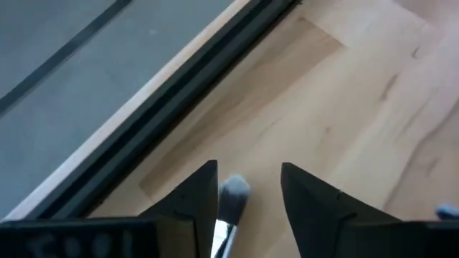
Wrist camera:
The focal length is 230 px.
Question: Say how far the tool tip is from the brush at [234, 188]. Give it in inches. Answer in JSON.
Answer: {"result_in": 1.6}

